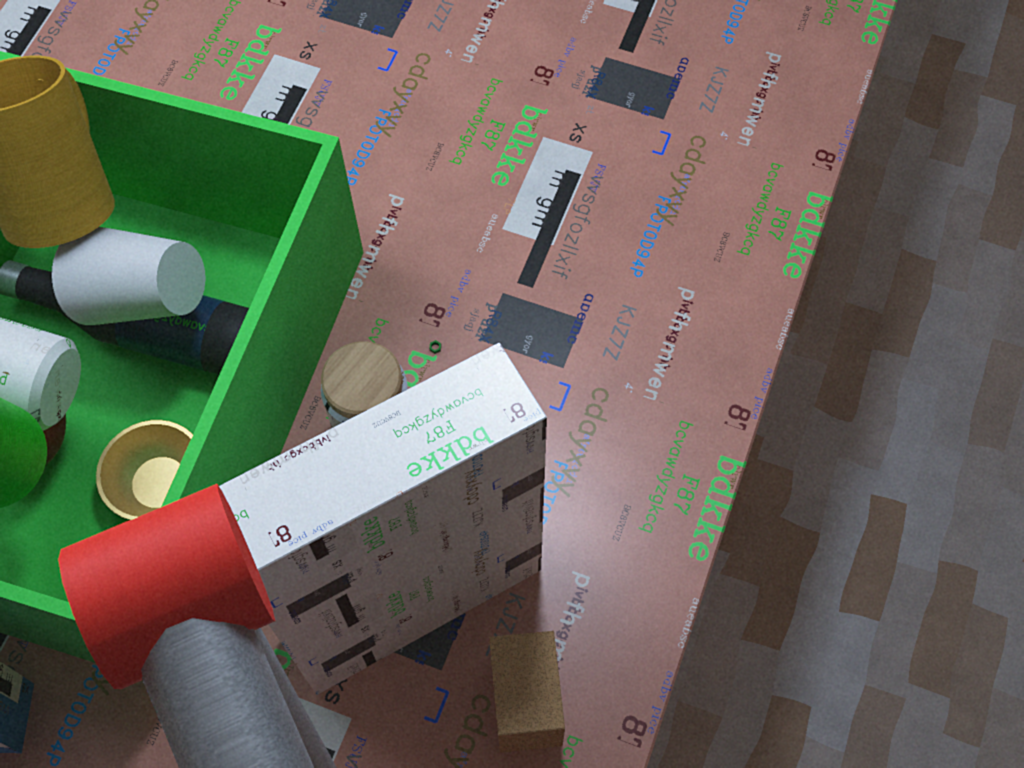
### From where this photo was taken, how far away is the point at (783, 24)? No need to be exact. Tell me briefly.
The point at (783, 24) is at a depth of 49 inches.

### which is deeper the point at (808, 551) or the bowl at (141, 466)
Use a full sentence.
In this photo, of the point at (808, 551) and the bowl at (141, 466), the more distant one is the point at (808, 551).

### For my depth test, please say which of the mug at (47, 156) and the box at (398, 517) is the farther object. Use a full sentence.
Of the mug at (47, 156) and the box at (398, 517), the one with the larger depth is the mug.

